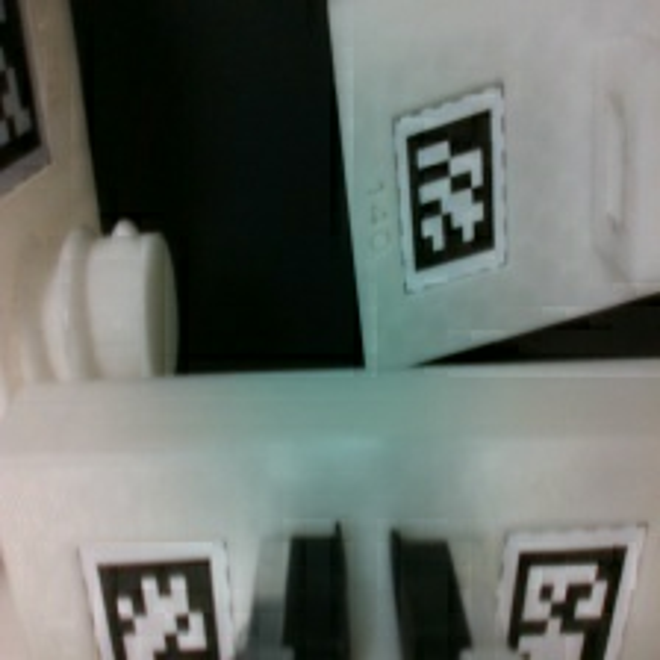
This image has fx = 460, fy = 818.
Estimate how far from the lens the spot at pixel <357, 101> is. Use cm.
11.0 cm
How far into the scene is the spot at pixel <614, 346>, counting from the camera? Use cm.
13.7 cm
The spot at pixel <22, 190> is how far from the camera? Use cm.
9.3 cm
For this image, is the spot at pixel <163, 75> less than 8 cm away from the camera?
no
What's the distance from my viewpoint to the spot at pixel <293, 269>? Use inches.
5.2 in
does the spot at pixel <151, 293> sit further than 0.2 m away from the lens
no
